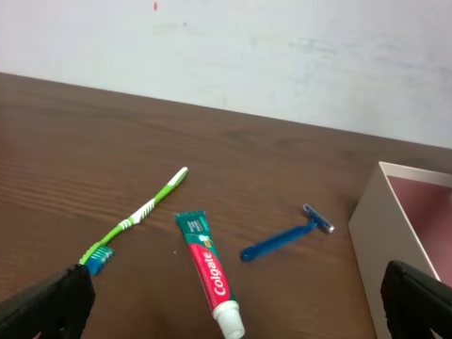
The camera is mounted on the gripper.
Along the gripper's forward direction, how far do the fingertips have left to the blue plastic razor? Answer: Looks like 18.5 cm.
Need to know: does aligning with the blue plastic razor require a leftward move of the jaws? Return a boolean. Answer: false
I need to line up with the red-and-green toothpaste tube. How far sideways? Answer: About 4.1 cm left.
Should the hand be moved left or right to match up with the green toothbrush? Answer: left
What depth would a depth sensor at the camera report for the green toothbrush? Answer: Roughly 27.1 cm from the viewpoint.
